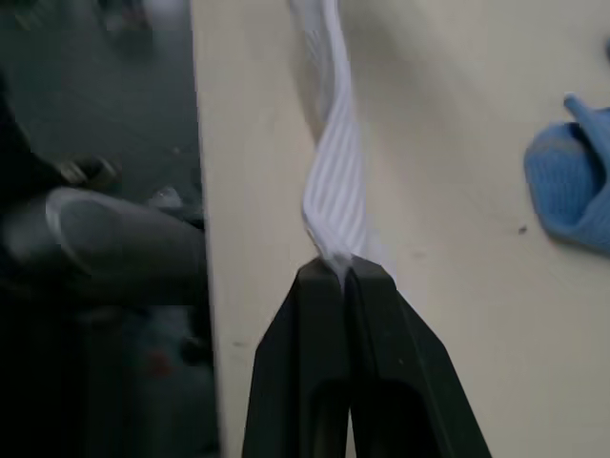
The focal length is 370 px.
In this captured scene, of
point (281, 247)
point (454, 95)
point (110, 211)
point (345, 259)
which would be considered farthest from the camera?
point (110, 211)

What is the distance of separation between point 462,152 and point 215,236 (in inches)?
5.72

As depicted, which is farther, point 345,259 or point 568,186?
point 568,186

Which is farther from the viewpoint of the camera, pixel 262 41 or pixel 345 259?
pixel 262 41

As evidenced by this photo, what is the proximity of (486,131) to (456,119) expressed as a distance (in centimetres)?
1.9

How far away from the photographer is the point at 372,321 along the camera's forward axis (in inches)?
2.61

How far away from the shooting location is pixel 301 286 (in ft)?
0.243

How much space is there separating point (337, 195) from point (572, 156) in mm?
163

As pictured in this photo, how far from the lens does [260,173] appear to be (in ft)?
0.622

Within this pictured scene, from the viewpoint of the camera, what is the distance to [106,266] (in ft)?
1.072

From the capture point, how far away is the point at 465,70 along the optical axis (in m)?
0.249

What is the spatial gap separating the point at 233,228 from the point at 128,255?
0.230 m

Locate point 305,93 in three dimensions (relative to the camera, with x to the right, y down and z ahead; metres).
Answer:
(0.000, -0.080, 0.221)

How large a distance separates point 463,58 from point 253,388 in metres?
0.270

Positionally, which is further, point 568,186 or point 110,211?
point 110,211

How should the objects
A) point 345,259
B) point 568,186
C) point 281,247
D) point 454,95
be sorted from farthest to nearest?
point 454,95 → point 568,186 → point 281,247 → point 345,259

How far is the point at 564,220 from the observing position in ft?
0.618

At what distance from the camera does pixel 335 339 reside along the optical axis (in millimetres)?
63

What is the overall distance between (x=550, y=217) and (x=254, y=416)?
0.193m

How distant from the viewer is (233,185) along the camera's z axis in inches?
7.26

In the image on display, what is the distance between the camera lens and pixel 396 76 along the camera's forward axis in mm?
237

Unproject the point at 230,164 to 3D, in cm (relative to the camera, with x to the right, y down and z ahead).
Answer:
(-3.9, -3.3, 19.1)

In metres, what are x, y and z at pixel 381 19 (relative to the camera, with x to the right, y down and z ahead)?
(0.055, -0.152, 0.267)
